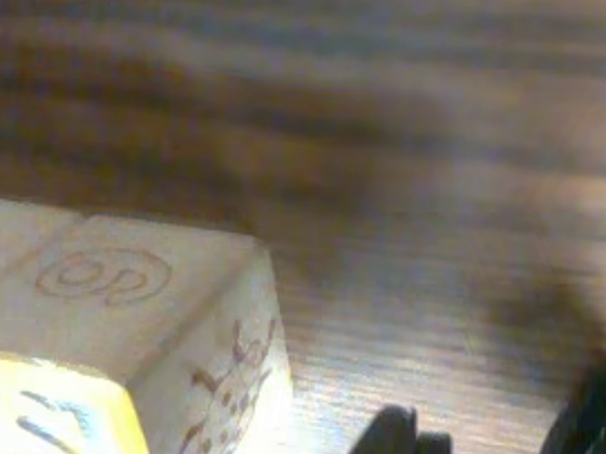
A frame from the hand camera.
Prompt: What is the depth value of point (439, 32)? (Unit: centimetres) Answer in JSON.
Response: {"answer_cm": 8.1}

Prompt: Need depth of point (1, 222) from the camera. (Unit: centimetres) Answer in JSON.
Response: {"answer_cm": 11.6}

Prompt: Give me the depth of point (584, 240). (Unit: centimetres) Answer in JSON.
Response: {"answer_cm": 8.6}

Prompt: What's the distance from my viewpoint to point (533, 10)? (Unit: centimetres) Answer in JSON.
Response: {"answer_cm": 7.5}

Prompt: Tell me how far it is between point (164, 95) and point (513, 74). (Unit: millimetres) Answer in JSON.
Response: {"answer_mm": 48}

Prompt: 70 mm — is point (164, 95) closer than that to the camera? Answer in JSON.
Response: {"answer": false}

